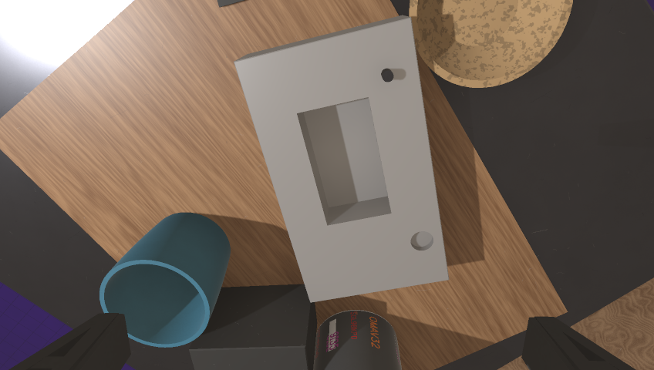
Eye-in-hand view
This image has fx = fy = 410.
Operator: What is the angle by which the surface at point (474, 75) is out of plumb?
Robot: 38°.
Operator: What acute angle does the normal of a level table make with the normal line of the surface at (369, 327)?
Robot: 90°.
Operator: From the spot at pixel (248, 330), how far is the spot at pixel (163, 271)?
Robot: 0.09 metres.
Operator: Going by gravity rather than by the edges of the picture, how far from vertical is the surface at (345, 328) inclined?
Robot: 0°.
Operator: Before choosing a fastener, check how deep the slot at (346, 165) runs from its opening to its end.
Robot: 0.03 metres.
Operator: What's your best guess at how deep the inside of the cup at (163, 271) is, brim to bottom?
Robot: 0.07 metres.
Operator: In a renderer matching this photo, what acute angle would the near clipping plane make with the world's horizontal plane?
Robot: 24°.
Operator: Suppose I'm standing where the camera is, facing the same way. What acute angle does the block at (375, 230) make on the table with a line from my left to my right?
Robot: 77°.
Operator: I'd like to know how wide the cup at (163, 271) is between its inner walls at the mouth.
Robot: 0.07 metres.
